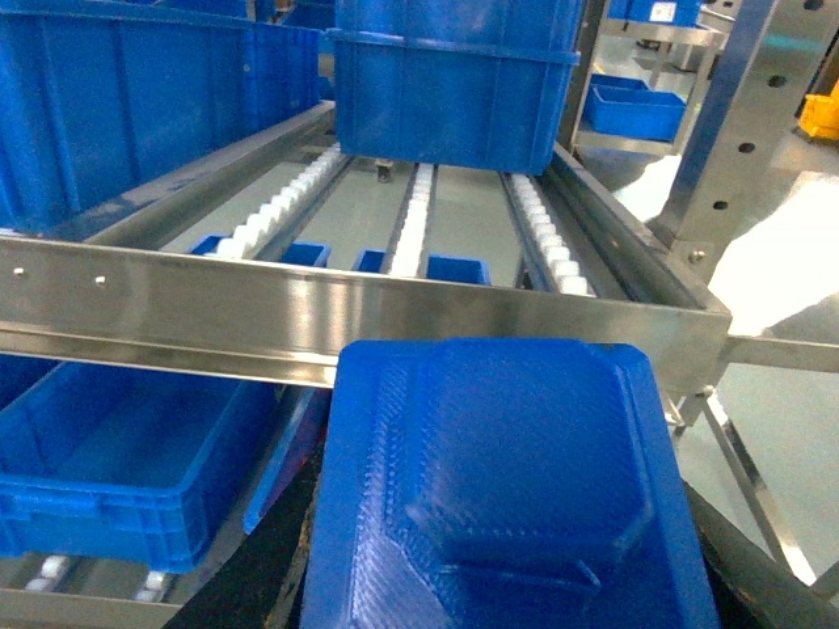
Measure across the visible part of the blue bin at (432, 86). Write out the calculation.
Real size ≈ 31.8 cm
Endpoints: (336, 86), (566, 86)
Size in pixels = 566 − 336 = 230 px
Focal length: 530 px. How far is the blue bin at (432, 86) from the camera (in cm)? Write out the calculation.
Depth = focal length × real size / size in pixels = 530 × 31.8 / 230 = 73.3 cm
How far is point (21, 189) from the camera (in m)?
0.400
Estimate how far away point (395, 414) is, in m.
0.068
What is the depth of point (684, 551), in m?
0.063
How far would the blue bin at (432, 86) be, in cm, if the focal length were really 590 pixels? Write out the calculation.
Depth = focal length × real size / size in pixels = 590 × 31.8 / 230 = 81.6 cm
